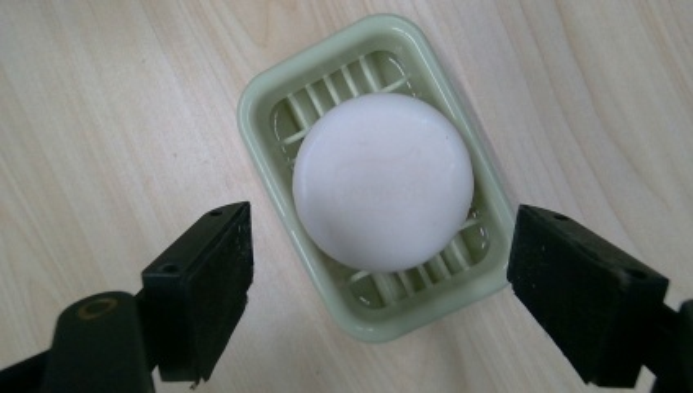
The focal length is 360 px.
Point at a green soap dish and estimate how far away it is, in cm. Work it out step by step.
Position in the image: (376, 58)
Opposite edges: (314, 46), (447, 314)
Size in pixels = √((447 - 314)² + (314 - 46)²) = 299 px
Physical size ≈ 12.0 cm
Depth = focal length × physical size / size in pixels = 360 × 12.0 / 299 = 14.4 cm
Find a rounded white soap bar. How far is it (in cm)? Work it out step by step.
Position in the image: (383, 180)
Opposite edges: (295, 182), (473, 182)
Size in pixels = 473 - 295 = 178 px
Physical size ≈ 6.2 cm
Depth = focal length × physical size / size in pixels = 360 × 6.2 / 178 = 12.5 cm
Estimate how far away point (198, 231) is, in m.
0.08
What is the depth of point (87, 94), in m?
0.19
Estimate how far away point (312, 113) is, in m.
0.16
